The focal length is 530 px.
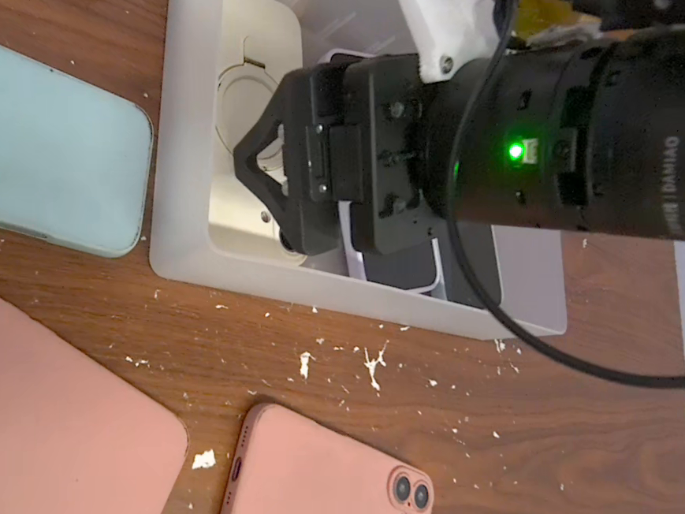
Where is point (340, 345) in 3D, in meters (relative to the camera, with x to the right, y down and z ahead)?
(-0.004, 0.053, 0.341)

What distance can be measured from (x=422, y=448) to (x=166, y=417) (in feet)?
0.646

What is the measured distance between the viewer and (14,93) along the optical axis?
0.691 ft

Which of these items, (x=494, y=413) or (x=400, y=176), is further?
(x=494, y=413)

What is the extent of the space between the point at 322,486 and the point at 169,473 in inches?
3.76

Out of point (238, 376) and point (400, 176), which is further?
point (238, 376)

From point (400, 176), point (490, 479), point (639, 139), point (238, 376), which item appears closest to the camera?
point (639, 139)

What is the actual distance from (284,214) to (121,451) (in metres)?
0.127

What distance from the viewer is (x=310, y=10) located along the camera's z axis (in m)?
0.345

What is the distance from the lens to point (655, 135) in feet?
0.502

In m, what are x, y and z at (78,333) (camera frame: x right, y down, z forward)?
(-0.122, 0.034, 0.224)

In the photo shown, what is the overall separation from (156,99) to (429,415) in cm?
26.7

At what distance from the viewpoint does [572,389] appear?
53.2 centimetres

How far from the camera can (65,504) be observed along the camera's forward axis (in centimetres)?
20.2

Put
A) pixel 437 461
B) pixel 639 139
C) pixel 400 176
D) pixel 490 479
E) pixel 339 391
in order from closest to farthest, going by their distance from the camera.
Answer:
pixel 639 139 < pixel 400 176 < pixel 339 391 < pixel 437 461 < pixel 490 479

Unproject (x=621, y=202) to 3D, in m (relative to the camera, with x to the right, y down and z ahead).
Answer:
(0.070, -0.013, 0.163)

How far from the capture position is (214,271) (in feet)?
0.817

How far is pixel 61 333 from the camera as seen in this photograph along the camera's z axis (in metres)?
0.218

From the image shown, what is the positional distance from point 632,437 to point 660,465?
0.212 ft

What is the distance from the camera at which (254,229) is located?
0.296 metres

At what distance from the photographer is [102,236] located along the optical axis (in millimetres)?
231

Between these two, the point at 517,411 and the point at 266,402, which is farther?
the point at 517,411

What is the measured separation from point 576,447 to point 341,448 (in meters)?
0.289
